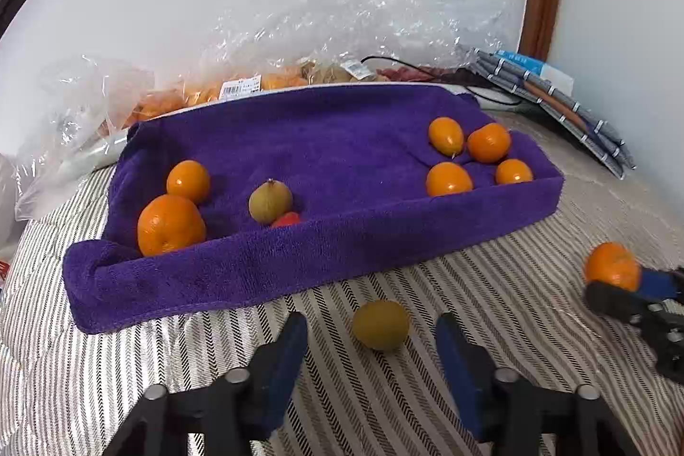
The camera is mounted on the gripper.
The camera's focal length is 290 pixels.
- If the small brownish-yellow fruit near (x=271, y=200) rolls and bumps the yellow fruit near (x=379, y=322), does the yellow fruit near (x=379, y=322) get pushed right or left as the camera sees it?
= right
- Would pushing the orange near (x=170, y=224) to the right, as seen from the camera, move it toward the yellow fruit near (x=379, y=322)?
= yes
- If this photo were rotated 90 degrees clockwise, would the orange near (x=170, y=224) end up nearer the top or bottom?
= top
